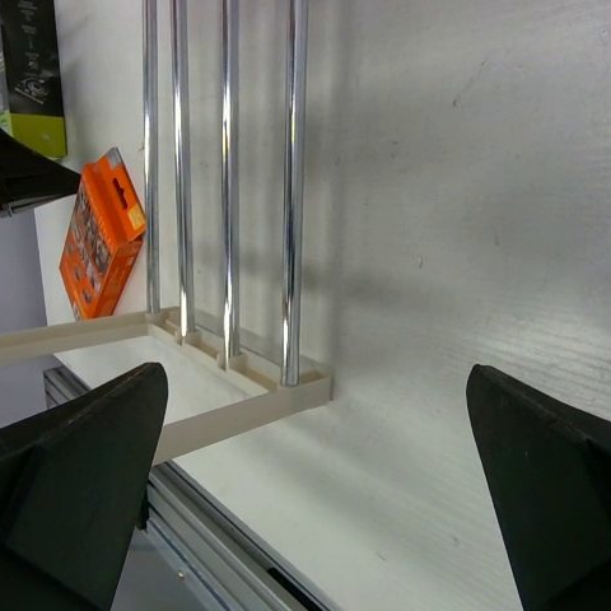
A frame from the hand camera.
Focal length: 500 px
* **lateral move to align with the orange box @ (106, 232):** 18.6 centimetres left
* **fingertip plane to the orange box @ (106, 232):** 25.6 centimetres
